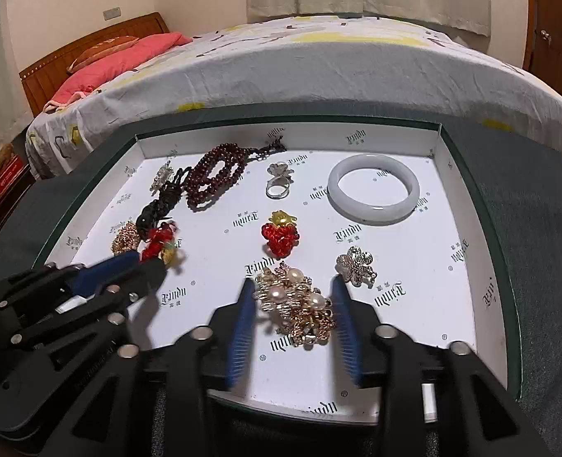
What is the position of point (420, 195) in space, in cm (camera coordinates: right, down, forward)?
(10.2, -2.4, 16.5)

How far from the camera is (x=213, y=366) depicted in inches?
2.65

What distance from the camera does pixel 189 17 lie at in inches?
54.37

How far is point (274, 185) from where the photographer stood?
19.5 cm

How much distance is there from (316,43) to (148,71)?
498 millimetres

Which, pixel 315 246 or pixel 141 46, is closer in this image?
pixel 315 246

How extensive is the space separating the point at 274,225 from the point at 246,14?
6.345 ft

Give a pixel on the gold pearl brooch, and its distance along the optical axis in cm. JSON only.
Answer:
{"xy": [297, 305], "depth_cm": 12.0}

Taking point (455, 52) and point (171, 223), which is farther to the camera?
point (455, 52)

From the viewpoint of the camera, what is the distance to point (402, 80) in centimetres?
30.1

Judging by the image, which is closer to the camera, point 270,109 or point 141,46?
point 270,109

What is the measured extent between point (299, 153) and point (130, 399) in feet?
0.70

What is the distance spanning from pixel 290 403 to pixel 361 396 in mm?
33

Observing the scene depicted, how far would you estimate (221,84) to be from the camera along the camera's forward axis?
398 millimetres

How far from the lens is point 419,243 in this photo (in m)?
0.14

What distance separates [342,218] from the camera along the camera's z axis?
16.3cm

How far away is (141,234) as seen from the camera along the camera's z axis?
177mm

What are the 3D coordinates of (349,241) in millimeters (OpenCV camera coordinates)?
(41, 8, 150)
